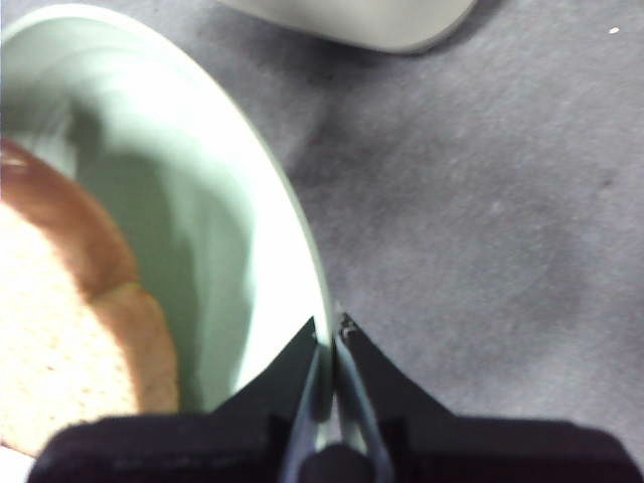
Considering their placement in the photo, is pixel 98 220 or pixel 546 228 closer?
pixel 98 220

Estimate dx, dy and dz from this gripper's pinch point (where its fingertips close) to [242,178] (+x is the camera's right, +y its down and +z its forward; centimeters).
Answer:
(-2.9, -4.6, 1.8)

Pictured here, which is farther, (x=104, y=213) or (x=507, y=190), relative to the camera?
(x=507, y=190)

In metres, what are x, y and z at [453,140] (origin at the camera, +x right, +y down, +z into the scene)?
(0.074, -0.060, 0.274)

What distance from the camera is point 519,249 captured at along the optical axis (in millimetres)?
245

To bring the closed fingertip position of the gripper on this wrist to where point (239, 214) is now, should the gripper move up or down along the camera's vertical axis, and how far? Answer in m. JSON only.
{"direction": "up", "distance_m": 0.035}

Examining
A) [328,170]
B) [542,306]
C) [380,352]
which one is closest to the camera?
[380,352]

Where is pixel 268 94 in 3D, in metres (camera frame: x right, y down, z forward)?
(-0.047, -0.112, 0.348)

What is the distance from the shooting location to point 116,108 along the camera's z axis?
170 millimetres

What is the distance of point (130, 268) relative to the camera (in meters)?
0.170

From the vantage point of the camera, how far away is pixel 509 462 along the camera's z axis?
0.177 ft

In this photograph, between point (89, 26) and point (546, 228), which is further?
point (546, 228)

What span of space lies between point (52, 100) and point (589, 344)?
10.23 inches

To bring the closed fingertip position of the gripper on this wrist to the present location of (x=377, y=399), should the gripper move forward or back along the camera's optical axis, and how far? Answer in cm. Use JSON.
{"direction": "back", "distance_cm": 4.9}

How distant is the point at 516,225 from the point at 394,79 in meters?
0.127

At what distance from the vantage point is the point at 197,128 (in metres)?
0.157

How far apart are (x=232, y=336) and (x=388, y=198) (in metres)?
0.152

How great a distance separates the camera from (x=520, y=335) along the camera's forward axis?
23.6 cm

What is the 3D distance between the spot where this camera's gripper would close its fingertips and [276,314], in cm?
2.4

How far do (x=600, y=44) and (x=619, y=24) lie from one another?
0.015 meters

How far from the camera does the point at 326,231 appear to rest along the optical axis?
298mm

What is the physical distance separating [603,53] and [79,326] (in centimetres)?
28.6

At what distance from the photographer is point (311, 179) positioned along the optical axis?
31.2 cm

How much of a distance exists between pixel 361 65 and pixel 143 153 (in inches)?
7.54

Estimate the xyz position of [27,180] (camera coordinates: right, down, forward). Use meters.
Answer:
(-0.105, -0.021, 0.158)

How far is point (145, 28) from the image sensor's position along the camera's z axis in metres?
0.136

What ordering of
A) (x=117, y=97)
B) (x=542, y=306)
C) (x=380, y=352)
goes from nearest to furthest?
(x=380, y=352), (x=117, y=97), (x=542, y=306)
